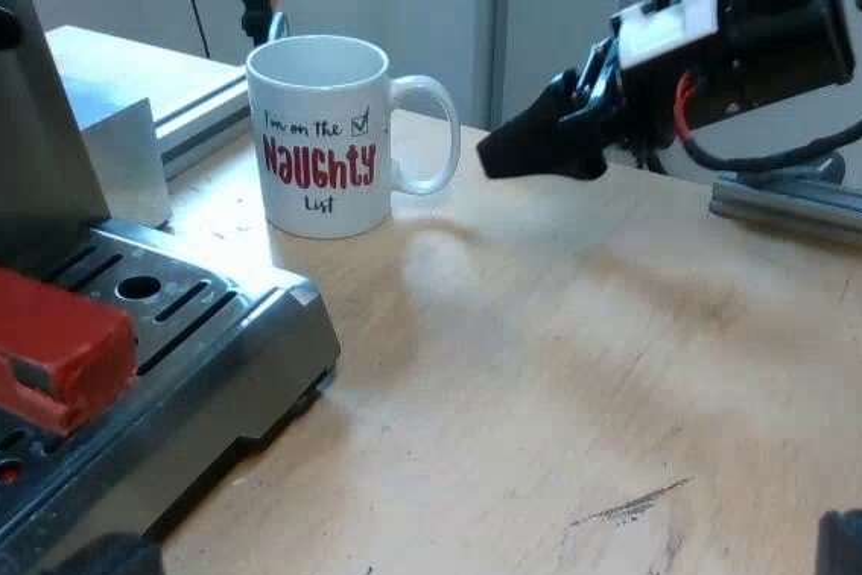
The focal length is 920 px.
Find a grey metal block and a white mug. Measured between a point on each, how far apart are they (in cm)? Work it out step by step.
Grey metal block: pixel (120, 152), depth ≈ 51.2 cm
White mug: pixel (321, 137), depth ≈ 51.5 cm
Gap across the image ≈ 11.0 cm
Depth gap = 51.5 - 51.2 = 0.3 cm
Total distance = sqrt(gap across the image^2 + depth gap^2) = sqrt(11.0^2 + 0.3^2) = 11.0 cm
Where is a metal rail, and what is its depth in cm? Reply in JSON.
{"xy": [827, 206], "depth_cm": 58.0}
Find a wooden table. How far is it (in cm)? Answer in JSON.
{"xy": [576, 426], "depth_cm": 44.3}
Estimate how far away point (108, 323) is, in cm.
16.9
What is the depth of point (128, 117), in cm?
51.0
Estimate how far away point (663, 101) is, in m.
0.442
